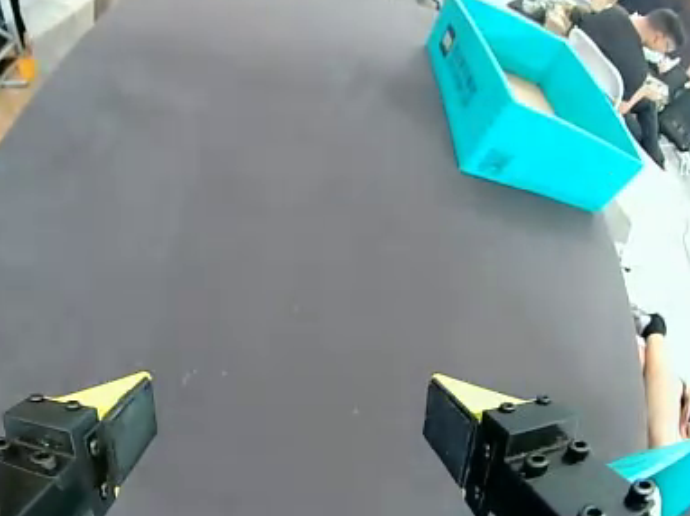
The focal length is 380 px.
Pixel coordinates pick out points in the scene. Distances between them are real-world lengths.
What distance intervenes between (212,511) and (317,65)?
602 mm

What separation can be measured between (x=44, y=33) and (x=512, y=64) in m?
1.133

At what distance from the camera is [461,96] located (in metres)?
0.520

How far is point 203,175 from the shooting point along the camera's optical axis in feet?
1.302

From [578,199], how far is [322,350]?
49.1 centimetres

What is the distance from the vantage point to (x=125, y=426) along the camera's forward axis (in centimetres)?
8.1

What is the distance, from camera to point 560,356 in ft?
1.362

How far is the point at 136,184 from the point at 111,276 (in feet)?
0.373

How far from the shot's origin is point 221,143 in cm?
42.5

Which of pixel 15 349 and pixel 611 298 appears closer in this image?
pixel 15 349

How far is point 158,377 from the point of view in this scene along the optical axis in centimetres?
28.9

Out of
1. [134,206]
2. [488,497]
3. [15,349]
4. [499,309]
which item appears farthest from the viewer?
[499,309]

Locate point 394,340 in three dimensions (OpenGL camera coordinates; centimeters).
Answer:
(5.0, -8.1, -36.8)

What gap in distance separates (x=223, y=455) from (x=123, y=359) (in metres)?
0.121

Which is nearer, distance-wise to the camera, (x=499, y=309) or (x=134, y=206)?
(x=134, y=206)

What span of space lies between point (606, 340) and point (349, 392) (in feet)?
1.298

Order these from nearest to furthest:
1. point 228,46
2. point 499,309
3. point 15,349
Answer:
1. point 15,349
2. point 499,309
3. point 228,46

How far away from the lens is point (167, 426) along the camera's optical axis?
273mm

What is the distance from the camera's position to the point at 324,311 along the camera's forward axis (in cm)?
36.2

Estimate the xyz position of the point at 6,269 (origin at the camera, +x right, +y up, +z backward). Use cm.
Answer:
(-34.7, -1.7, -27.8)

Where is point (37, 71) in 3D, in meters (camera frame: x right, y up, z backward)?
(-0.815, 0.510, -0.682)

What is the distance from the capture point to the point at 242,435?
0.947 ft

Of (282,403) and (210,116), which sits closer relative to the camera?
(282,403)
